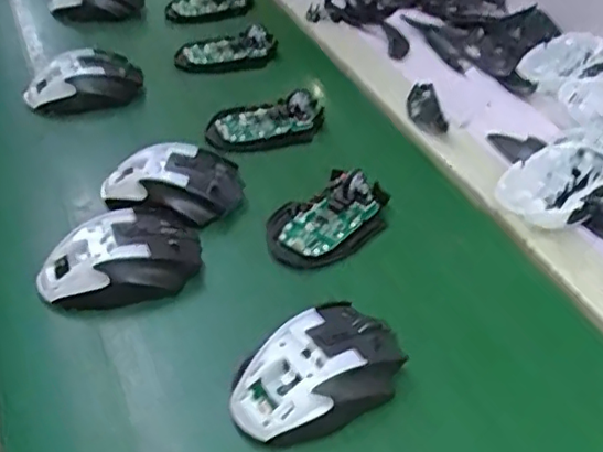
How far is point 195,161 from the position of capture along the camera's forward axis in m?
0.588

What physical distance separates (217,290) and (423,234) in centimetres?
17.1

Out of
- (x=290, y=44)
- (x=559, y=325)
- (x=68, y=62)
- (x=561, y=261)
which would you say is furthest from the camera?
(x=290, y=44)

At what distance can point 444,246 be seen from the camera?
0.544 metres

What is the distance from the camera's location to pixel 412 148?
651 millimetres

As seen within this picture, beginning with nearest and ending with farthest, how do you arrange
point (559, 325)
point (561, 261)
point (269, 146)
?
point (559, 325), point (561, 261), point (269, 146)

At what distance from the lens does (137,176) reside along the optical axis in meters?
0.574

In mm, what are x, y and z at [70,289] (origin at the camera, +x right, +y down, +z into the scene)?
(-163, 45, 487)

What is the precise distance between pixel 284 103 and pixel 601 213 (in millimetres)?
305

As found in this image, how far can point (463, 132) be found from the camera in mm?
700

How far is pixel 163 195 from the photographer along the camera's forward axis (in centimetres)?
56.7

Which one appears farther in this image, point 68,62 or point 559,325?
point 68,62

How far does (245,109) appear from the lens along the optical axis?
26.92 inches

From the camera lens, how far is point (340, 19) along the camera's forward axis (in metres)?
0.865

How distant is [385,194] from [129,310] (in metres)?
0.236

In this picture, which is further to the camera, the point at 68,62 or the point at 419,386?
the point at 68,62

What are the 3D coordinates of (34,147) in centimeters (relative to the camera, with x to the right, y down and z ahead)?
(-27.7, -8.2, 71.7)

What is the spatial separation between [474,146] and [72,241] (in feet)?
1.294

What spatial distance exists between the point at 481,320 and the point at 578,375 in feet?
0.233

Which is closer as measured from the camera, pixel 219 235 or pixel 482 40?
pixel 219 235

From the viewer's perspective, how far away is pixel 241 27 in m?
0.820

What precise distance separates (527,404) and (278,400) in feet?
0.508

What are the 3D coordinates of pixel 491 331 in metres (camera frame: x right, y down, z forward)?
(0.131, 0.073, 0.484)
